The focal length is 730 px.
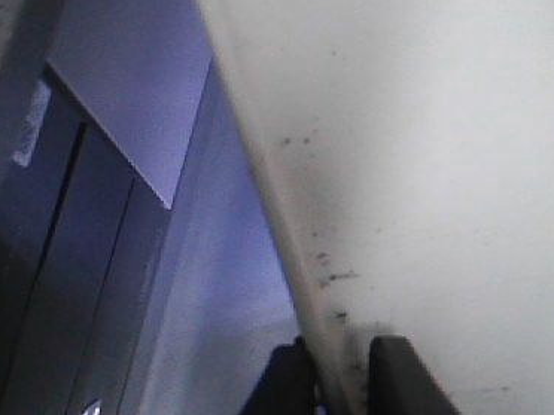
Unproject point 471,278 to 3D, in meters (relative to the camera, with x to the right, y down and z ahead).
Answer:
(0.036, 0.013, 0.136)

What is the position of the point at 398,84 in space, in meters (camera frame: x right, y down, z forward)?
(0.022, -0.023, 0.133)

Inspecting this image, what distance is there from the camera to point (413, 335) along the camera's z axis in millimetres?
136

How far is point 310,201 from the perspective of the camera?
13.3 cm

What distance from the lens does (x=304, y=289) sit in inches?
5.31

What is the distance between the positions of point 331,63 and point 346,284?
4.1cm

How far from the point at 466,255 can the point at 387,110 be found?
31 mm

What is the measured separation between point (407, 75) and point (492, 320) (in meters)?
0.049

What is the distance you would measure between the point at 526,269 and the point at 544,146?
0.024 metres

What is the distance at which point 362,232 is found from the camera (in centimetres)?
13.4

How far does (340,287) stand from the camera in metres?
0.135

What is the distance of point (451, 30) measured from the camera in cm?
13.3

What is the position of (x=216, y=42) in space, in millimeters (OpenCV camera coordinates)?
(-11, -29, 132)

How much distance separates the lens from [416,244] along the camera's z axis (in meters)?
0.135

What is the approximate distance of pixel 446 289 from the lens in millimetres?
136

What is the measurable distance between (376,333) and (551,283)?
0.115 feet

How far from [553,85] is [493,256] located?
0.034 m

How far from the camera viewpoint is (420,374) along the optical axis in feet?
0.328
